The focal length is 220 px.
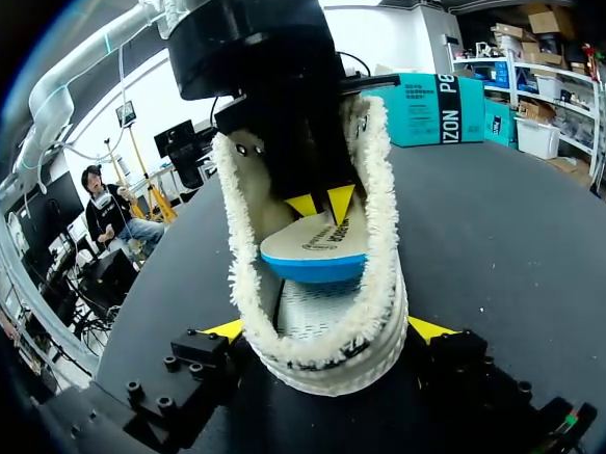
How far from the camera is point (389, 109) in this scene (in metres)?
0.358

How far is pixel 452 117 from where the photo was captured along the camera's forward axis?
1.049 ft

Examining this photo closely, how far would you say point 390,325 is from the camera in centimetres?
5.9

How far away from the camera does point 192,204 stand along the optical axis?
369mm

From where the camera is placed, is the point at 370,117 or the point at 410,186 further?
the point at 410,186

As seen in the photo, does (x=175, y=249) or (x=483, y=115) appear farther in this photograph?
(x=483, y=115)

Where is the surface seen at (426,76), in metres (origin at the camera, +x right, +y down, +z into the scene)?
(0.214, -0.282, 0.281)

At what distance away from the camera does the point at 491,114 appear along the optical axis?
94.8cm

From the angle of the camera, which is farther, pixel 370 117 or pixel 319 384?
pixel 370 117

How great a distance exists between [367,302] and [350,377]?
0.030m

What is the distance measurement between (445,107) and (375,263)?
424 mm

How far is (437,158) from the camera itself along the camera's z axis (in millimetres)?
290

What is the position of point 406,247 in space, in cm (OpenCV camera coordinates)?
(7.6, 1.5, 14.7)

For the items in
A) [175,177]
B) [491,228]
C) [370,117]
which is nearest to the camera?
[370,117]

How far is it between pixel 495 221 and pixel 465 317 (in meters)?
0.113

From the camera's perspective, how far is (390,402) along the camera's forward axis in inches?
2.61

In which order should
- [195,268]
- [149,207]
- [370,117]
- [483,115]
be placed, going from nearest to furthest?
[370,117], [195,268], [483,115], [149,207]

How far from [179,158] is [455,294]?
295.8 cm

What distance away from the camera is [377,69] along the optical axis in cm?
241.9

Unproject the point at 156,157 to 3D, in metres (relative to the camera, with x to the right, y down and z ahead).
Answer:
(-2.496, -1.188, 2.955)

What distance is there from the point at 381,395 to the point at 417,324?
0.122 ft

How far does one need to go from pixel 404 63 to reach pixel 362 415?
12.841 ft

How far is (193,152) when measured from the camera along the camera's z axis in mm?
2431
